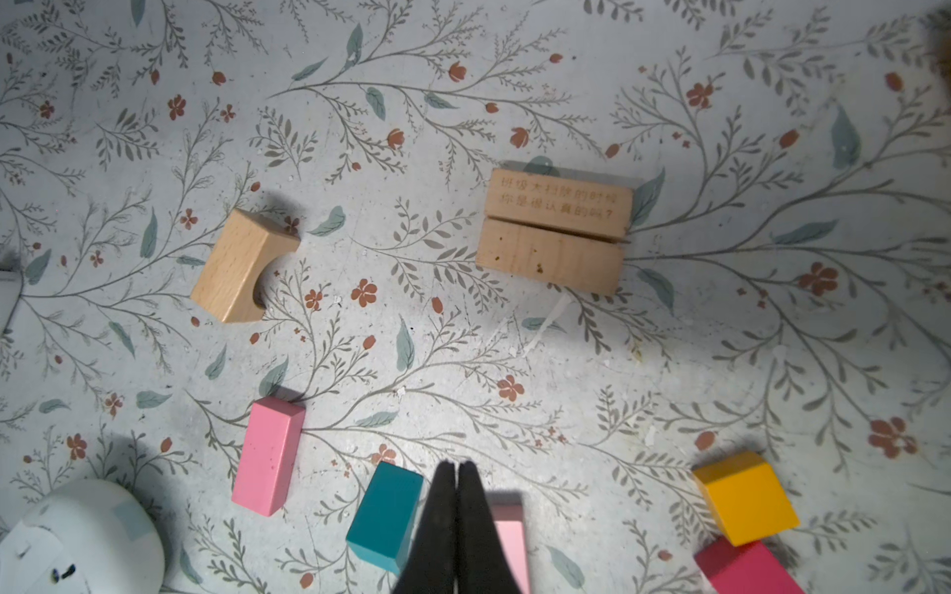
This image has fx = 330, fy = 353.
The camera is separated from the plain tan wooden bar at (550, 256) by 17.8cm.
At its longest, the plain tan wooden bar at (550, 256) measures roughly 7.5cm.
